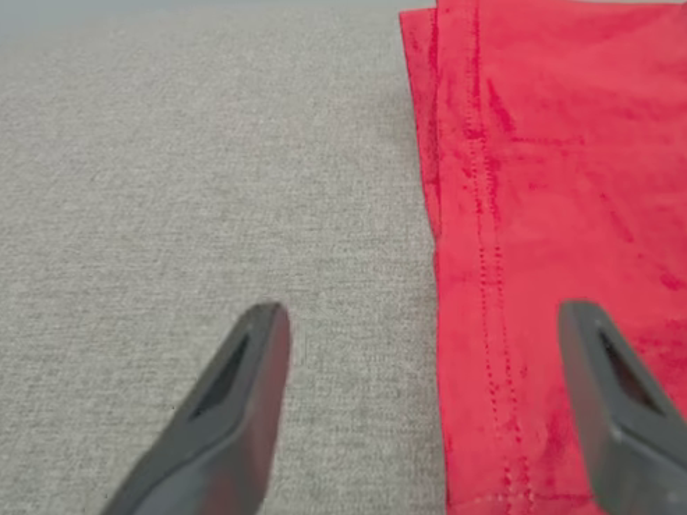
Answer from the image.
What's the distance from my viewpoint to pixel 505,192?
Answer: Pixel 505,192 appears at a camera distance of 0.218 metres.
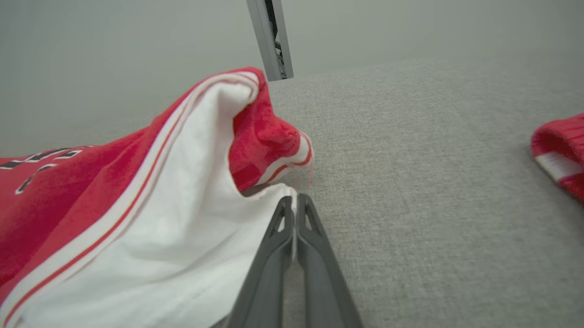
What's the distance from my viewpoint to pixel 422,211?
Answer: Pixel 422,211 appears at a camera distance of 0.114 metres.
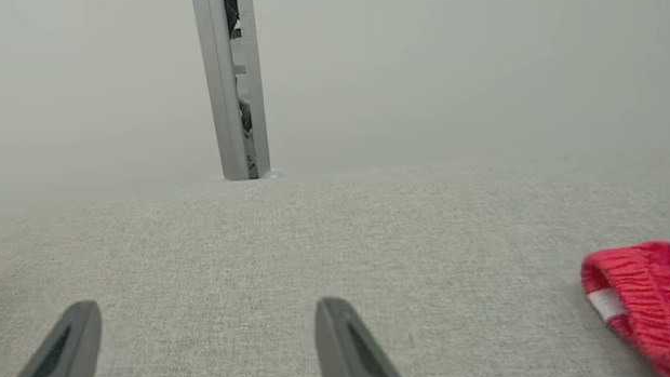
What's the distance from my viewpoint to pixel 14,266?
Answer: Pixel 14,266 appears at a camera distance of 0.304 metres.
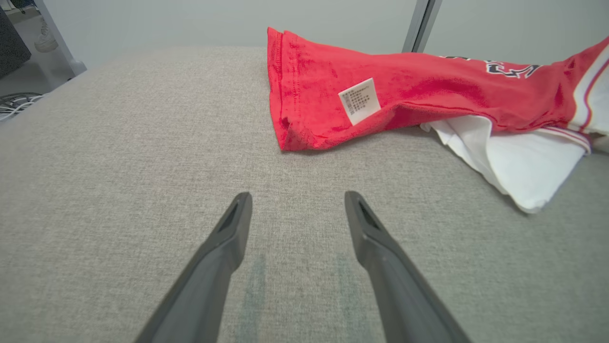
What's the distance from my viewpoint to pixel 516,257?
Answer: Pixel 516,257 appears at a camera distance of 0.137 metres.
